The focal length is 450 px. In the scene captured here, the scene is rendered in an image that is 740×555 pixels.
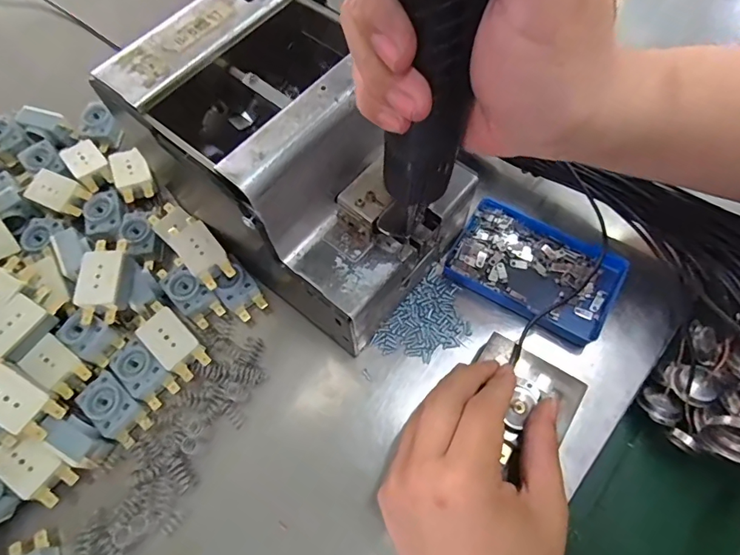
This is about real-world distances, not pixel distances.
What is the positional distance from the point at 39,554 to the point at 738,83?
44.0 centimetres

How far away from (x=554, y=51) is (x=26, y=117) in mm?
430

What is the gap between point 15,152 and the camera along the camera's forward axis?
1.259 feet

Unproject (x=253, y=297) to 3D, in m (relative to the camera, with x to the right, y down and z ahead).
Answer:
(-0.084, 0.015, 0.326)

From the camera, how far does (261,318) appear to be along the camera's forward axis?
0.34 meters

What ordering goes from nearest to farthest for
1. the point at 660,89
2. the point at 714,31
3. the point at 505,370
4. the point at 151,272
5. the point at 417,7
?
the point at 417,7 → the point at 660,89 → the point at 505,370 → the point at 151,272 → the point at 714,31

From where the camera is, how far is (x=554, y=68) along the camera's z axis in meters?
0.14

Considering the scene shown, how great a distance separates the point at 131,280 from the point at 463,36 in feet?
0.89

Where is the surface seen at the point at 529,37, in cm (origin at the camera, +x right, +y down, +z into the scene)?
(4.7, -7.1, 13.3)

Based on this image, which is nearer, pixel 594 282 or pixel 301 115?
pixel 301 115

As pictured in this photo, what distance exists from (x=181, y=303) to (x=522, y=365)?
23.4 cm

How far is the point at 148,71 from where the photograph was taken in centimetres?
23.4

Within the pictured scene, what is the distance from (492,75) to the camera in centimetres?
15.0

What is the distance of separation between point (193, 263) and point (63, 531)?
0.604ft

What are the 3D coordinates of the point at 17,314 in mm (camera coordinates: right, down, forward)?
(-232, 25, 298)

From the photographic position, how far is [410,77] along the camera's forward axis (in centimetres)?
15.6

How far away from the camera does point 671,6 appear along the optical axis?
1.867 feet

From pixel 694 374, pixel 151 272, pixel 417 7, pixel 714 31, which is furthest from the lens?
pixel 714 31

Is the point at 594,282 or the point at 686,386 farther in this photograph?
the point at 594,282

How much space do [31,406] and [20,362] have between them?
0.04 m

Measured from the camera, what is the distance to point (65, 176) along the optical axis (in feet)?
1.19

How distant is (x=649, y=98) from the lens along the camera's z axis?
17.3 cm

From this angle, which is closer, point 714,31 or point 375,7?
point 375,7
